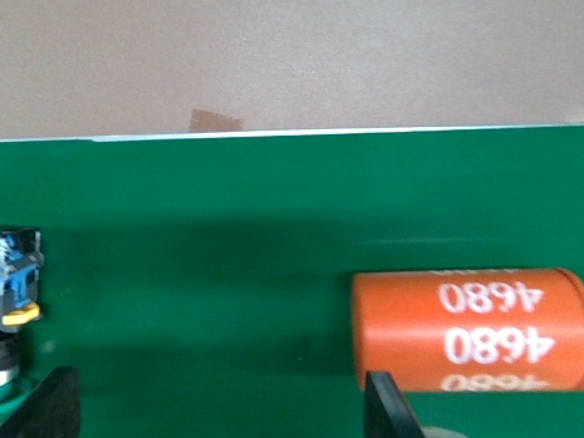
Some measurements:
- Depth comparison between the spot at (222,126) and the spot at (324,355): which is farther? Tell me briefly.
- the spot at (222,126)
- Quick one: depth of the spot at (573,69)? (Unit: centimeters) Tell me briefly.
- About 26.2 cm.
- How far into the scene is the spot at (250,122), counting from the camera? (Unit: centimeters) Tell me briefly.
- 26.8 cm or so.
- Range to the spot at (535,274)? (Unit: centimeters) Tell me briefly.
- About 19.2 cm.
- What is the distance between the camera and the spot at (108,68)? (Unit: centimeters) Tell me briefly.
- Roughly 26.5 cm from the viewpoint.
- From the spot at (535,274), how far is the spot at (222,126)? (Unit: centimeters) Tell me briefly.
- Roughly 16.9 cm.
